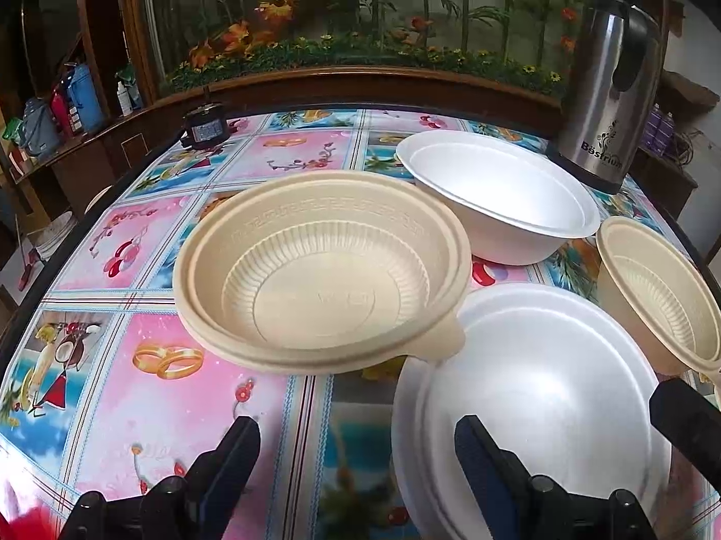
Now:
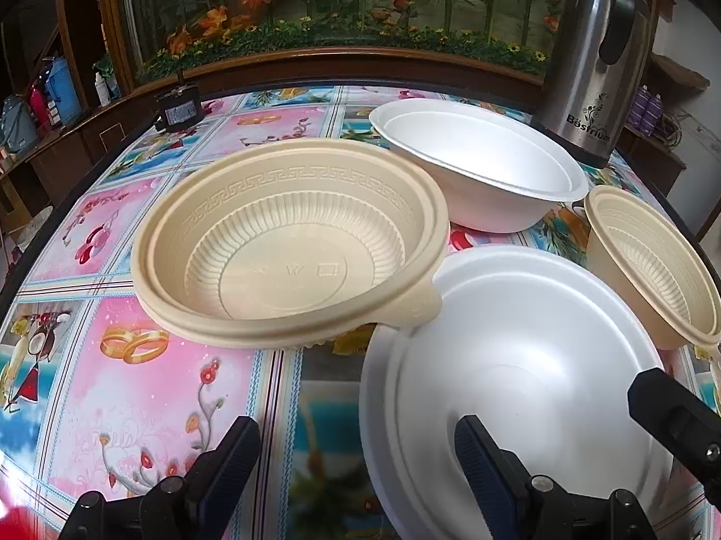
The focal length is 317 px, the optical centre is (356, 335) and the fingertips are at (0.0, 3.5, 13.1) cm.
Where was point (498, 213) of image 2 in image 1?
[515, 247]
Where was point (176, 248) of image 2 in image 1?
[213, 271]
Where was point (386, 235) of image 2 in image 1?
[411, 267]
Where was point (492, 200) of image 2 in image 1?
[510, 236]
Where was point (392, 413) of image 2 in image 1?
[419, 434]
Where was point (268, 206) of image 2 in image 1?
[299, 234]
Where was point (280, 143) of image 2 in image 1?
[311, 173]
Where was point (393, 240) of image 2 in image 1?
[418, 273]
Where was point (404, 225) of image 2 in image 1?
[429, 260]
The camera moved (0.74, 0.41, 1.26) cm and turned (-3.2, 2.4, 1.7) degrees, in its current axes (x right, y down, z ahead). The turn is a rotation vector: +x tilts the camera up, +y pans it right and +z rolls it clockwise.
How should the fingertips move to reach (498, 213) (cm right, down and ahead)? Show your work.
Same point in image 1: (515, 247)
Lens distortion: too large to triangulate
Depth by eye ~ 15.6 cm
Right of the camera ~ 8.0 cm
Down from the camera ~ -6.9 cm
From the fingertips = (right, down, depth) - fingertips = (8.0, -6.9, 15.6) - (0.0, 3.5, 13.1) = (8.0, -10.4, 2.5) cm
Between the fingers? no
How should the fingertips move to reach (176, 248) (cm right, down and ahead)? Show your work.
Same point in image 1: (213, 271)
Lens distortion: too large to triangulate
Depth by eye ~ 14.0 cm
Right of the camera ~ -9.3 cm
Down from the camera ~ -4.5 cm
From the fingertips = (right, down, depth) - fingertips = (-9.3, -4.5, 14.0) - (0.0, 3.5, 13.1) = (-9.3, -8.0, 0.9) cm
Between the fingers? no
